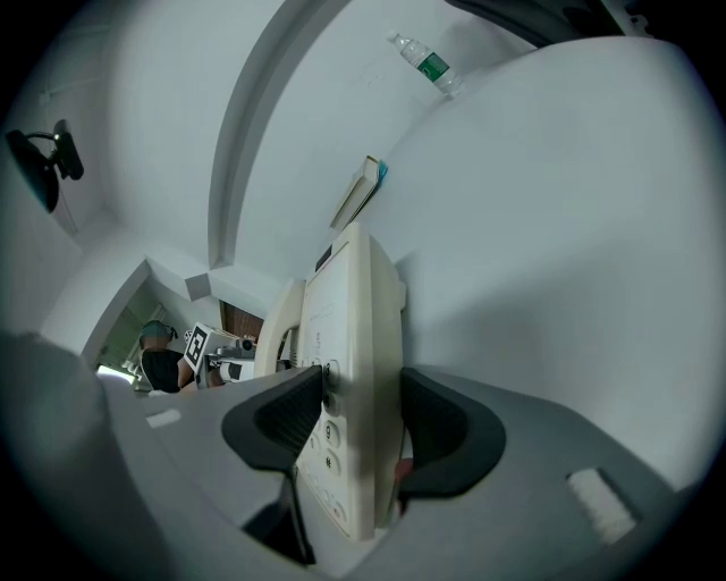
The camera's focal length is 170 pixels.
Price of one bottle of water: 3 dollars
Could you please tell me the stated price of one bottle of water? 3 dollars
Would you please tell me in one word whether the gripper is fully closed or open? Open
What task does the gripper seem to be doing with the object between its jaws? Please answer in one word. Grasping
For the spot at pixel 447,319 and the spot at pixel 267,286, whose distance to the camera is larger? The spot at pixel 267,286, I'd say.
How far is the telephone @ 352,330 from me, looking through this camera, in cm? Its depth is about 9.1 cm.
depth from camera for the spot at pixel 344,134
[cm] Somewhere near 63.4 cm.
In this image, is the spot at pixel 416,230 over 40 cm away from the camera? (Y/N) N
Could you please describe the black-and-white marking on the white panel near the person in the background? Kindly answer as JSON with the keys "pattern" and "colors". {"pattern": "blocky square marker", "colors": ["black", "white"]}
